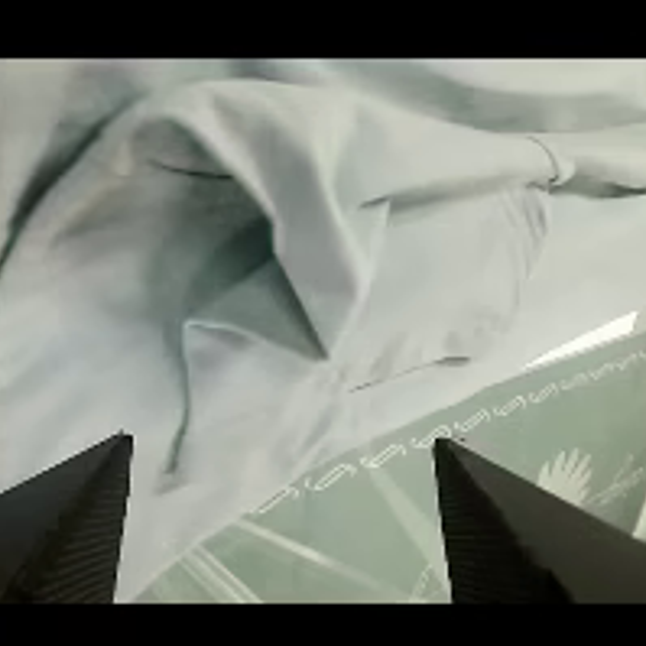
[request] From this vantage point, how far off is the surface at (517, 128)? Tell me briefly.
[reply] I'd estimate 0.348 m.
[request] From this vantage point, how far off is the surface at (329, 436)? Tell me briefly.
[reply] I'd estimate 0.331 m.
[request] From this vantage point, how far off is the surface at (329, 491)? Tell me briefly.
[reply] I'd estimate 0.345 m.
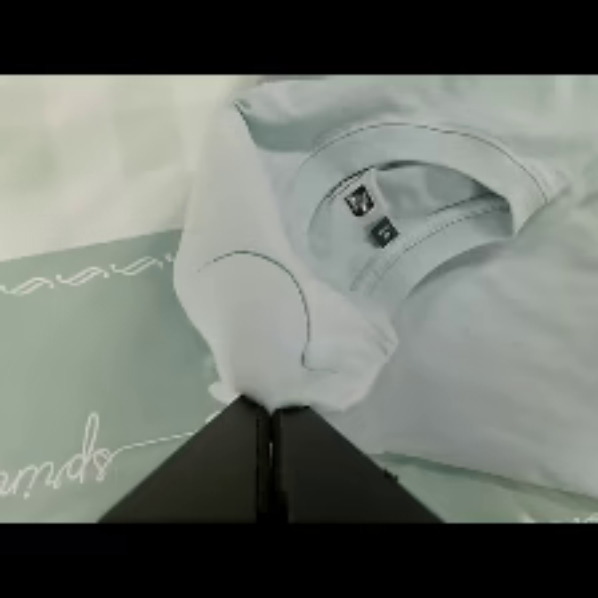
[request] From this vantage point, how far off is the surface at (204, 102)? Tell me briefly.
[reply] I'd estimate 0.404 m.
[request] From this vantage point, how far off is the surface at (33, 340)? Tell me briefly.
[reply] I'd estimate 0.402 m.
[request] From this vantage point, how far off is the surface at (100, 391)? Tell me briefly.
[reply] I'd estimate 0.406 m.
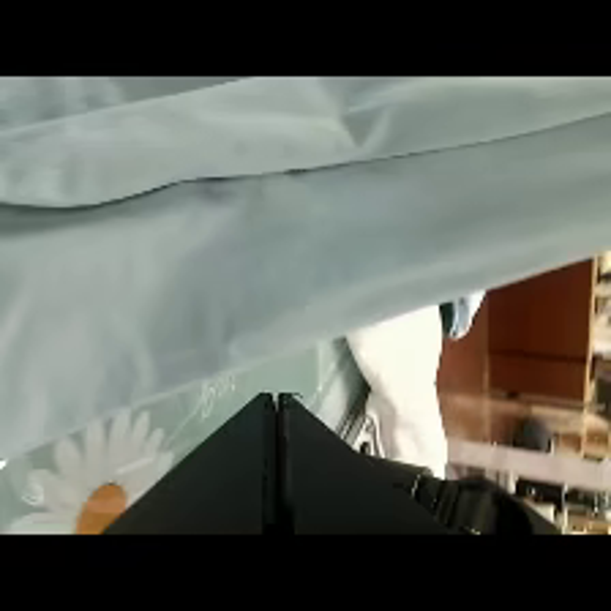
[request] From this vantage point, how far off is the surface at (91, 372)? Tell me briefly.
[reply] I'd estimate 0.315 m.
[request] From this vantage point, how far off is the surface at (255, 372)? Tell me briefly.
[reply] I'd estimate 0.471 m.
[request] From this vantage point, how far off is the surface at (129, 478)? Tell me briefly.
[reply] I'd estimate 0.356 m.
